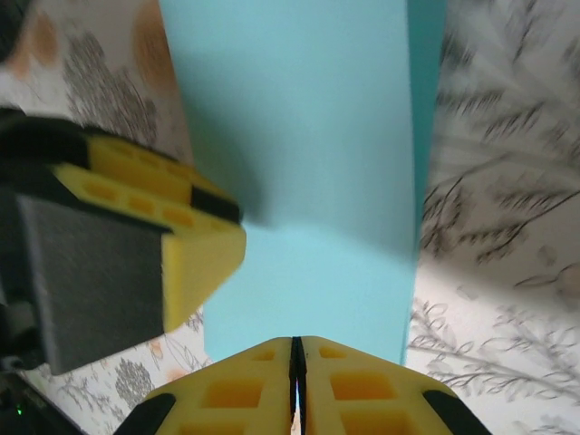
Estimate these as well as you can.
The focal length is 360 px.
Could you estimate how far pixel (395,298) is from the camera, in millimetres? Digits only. 121
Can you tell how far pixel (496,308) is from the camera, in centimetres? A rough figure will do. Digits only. 10
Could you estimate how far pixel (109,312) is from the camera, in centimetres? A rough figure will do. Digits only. 10
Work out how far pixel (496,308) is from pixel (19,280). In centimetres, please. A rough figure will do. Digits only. 14
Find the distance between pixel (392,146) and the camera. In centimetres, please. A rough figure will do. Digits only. 11
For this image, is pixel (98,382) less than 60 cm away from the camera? yep
